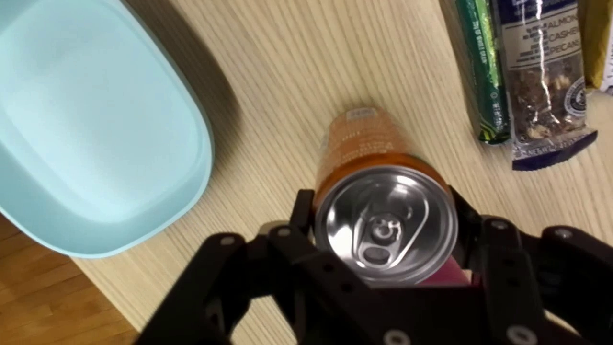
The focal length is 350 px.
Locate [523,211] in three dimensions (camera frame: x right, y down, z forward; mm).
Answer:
(151, 27, 248)

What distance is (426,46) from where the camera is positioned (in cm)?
21.7

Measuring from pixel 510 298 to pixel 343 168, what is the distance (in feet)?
0.247

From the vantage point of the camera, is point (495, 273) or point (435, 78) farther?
point (435, 78)

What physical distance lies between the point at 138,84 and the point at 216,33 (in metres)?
0.067

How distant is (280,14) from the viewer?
0.724ft

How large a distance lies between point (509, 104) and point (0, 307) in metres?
1.948

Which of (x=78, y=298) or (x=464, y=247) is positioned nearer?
(x=464, y=247)

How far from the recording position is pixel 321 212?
14.1 cm

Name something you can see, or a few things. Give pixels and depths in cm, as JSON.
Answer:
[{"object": "orange cylindrical metal can", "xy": [382, 191], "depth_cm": 13.8}]

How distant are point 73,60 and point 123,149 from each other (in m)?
0.068

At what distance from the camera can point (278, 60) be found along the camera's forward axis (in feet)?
0.757

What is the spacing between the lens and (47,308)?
140.5cm

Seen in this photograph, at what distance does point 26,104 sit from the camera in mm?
259

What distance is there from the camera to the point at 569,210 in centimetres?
24.5

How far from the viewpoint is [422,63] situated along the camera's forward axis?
0.724ft

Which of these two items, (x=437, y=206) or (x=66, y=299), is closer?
(x=437, y=206)

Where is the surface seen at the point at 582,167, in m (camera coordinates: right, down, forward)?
(0.181, -0.003, 0.233)
